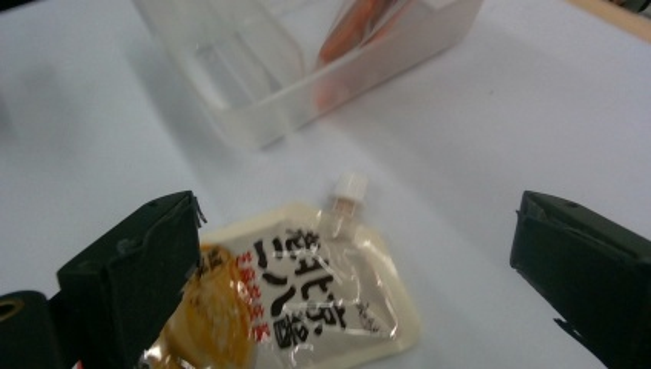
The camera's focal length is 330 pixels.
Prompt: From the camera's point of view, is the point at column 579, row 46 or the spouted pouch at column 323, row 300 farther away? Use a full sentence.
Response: When the spouted pouch at column 323, row 300 and the point at column 579, row 46 are compared by camera distance, the farther is the point at column 579, row 46.

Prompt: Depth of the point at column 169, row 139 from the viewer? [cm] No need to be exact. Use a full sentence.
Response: The picture puts the point at column 169, row 139 at a depth of 24 cm.

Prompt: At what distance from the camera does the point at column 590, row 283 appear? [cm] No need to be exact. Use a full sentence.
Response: The point at column 590, row 283 has a depth from the camera of 7 cm.

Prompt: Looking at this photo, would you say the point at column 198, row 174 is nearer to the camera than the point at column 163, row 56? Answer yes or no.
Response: Yes.

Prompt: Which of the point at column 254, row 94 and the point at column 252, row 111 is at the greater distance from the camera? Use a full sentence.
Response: Of the point at column 254, row 94 and the point at column 252, row 111, the more distant from the viewpoint is the point at column 254, row 94.

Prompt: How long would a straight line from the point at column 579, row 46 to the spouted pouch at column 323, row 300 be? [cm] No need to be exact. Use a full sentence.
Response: The 3D distance between the point at column 579, row 46 and the spouted pouch at column 323, row 300 comes to 28 cm.

